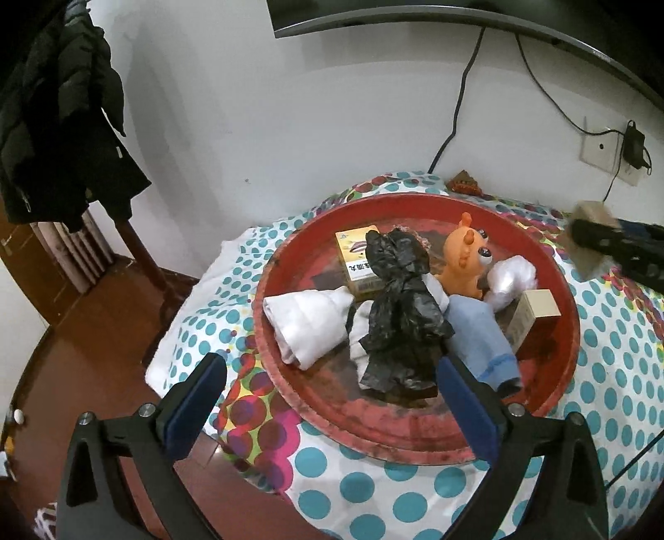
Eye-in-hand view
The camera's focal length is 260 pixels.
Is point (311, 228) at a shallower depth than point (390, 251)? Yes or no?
no
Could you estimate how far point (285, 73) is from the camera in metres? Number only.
0.367
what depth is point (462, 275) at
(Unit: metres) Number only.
0.213
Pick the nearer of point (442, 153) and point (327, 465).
point (327, 465)
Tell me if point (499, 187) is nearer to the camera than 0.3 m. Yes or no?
no
